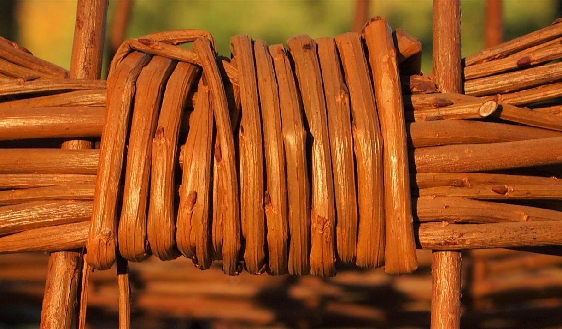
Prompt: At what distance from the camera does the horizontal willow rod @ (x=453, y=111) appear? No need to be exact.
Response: Approximately 36 centimeters

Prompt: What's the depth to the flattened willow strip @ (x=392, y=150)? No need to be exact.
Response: Approximately 34 centimeters

